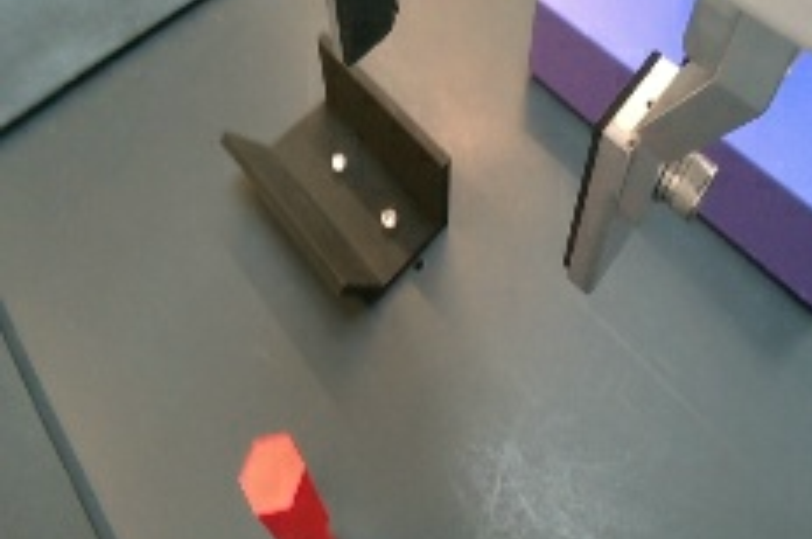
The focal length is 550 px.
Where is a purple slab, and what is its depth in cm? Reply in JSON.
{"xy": [806, 187], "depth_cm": 30.5}
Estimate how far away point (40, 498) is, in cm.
26.7
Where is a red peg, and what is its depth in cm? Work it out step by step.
Position in the image: (274, 481)
Edges: (261, 520), (318, 492)
Size in the image = √((318 − 261)² + (520 − 492)²) = 64 px
Real size ≈ 2.4 cm
Distance = focal length × real size ÷ size in the image = 550 × 2.4 ÷ 64 = 20.6 cm
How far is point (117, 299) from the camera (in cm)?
33.7
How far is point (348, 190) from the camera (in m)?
0.365
